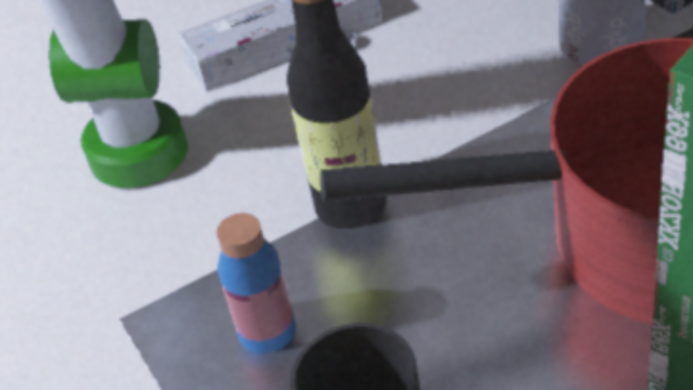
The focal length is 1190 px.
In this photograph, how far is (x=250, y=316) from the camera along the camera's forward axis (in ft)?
2.836

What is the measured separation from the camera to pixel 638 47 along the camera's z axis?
35.70 inches

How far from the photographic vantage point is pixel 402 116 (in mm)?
1058

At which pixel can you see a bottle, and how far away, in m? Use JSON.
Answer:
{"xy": [329, 95], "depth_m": 0.869}

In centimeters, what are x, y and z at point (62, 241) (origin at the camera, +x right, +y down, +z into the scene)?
(-22.5, 3.6, 100.6)

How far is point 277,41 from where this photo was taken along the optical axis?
43.84 inches

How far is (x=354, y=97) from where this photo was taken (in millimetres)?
879

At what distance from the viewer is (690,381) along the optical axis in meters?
0.757

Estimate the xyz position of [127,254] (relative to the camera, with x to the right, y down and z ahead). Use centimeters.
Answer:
(-17.1, 4.6, 98.6)

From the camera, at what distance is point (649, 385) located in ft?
2.595

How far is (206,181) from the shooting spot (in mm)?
1033
